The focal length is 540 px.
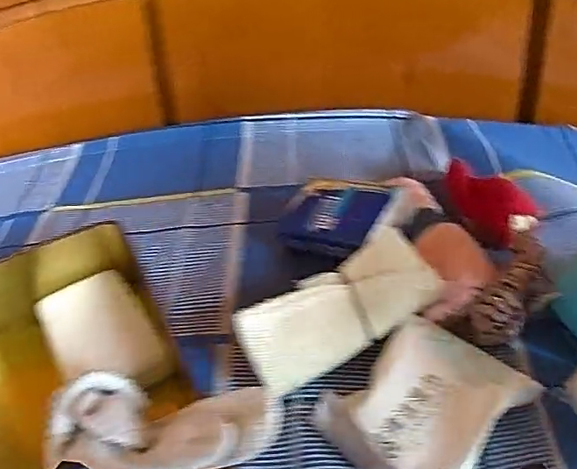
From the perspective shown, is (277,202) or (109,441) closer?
(109,441)

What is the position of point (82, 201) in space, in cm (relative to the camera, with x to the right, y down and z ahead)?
(-17.5, -3.2, 43.9)

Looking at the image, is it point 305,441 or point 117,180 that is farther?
point 117,180

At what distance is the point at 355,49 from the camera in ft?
1.670

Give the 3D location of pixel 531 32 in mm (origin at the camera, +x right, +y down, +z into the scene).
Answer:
(243, -214, 486)

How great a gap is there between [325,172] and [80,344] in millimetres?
245

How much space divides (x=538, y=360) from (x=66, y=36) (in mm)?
509

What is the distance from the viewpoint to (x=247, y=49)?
0.511 m

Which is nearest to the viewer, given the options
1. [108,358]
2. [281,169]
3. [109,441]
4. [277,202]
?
[109,441]

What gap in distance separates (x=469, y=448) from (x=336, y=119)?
1.170 ft

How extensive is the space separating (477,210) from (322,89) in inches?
9.65

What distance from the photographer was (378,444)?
0.722 feet

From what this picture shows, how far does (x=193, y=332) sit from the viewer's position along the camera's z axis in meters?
0.307

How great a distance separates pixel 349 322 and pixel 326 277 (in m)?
0.028

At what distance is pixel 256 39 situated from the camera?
50.6cm

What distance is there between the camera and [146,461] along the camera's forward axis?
0.605ft

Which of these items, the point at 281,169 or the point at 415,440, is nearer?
the point at 415,440

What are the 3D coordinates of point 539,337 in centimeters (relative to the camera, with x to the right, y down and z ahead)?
(14.6, 5.6, 28.4)

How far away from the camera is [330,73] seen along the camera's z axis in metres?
0.525

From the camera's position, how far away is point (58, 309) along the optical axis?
0.307m

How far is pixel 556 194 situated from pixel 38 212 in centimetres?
43.0

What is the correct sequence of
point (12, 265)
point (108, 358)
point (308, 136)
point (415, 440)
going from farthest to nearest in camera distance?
1. point (308, 136)
2. point (12, 265)
3. point (108, 358)
4. point (415, 440)

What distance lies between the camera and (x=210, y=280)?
0.341 meters
